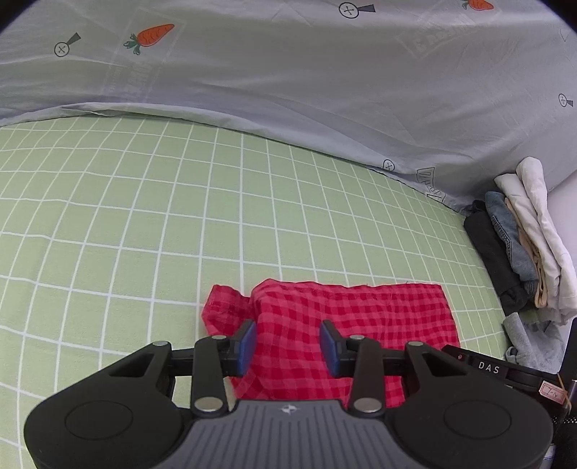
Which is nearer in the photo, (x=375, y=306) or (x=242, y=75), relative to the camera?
(x=375, y=306)

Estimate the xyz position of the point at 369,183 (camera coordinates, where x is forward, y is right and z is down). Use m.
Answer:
(0.428, 0.138, -0.137)

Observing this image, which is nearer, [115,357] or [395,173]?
[115,357]

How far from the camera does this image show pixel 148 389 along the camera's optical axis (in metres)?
0.062

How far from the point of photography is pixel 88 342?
0.158 metres

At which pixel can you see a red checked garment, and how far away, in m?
[353, 314], 0.251 m

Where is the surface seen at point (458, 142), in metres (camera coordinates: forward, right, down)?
(0.401, 0.325, -0.233)

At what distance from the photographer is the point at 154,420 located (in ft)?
0.167

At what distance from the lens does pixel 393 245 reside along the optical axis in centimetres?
35.7

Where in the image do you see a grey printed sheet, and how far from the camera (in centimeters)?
(288, 90), 34.9 centimeters

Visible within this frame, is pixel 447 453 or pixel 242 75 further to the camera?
pixel 242 75

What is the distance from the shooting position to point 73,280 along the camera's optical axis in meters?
0.175

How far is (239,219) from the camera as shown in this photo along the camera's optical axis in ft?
0.914

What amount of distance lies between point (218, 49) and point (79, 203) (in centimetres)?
26.7

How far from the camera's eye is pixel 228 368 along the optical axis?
0.092m

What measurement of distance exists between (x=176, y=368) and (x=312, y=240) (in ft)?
0.764

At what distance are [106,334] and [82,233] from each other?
4.06 inches

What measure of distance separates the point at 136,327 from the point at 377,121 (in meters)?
0.455

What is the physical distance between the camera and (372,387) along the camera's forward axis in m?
0.067

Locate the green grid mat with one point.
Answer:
[144,216]
